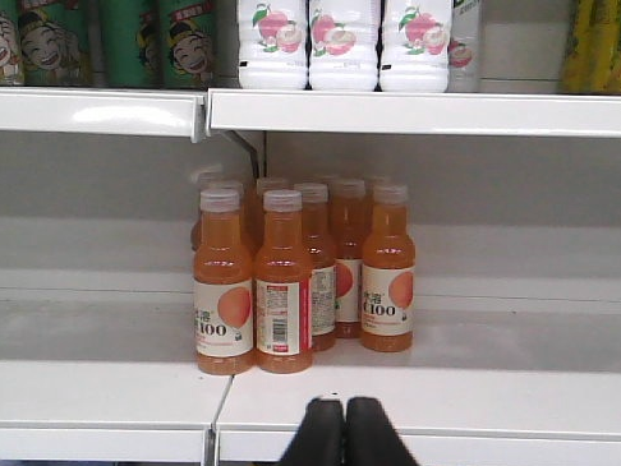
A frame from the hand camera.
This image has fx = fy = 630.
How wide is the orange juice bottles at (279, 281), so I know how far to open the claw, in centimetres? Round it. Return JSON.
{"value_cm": 6}
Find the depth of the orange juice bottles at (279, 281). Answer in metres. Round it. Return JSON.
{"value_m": 0.66}
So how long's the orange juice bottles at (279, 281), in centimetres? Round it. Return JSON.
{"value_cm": 20}
